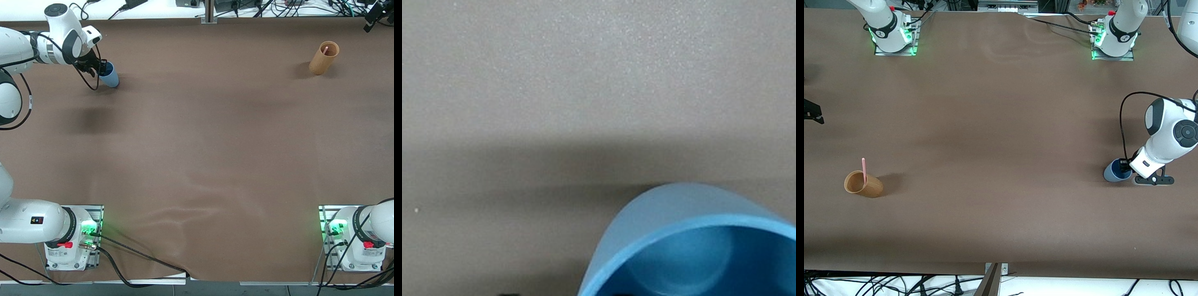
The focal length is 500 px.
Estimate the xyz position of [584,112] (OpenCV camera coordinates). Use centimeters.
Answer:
(-0.6, -1.5, 21.4)

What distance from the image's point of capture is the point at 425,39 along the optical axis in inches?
8.29

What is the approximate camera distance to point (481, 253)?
0.734ft

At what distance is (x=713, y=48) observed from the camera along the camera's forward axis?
21.0 cm

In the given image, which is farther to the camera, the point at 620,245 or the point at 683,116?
the point at 683,116

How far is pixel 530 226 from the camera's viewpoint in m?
0.222

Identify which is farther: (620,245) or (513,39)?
(513,39)

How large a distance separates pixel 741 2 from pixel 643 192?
9.0 centimetres

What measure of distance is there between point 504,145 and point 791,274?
0.411 feet

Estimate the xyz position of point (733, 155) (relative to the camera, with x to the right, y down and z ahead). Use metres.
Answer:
(0.058, 0.003, 0.216)

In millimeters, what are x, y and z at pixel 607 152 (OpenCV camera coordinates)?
(4, 2, 217)

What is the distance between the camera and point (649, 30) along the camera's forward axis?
20.9 cm

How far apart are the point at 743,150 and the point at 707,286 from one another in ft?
0.206

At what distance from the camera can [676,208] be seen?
0.151 m

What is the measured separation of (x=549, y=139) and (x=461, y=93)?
4.2 cm

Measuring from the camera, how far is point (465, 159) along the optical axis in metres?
0.218

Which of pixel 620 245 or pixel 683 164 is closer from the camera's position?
pixel 620 245

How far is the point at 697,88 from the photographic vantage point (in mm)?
212

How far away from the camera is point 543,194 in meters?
0.220

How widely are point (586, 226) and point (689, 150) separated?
0.184ft
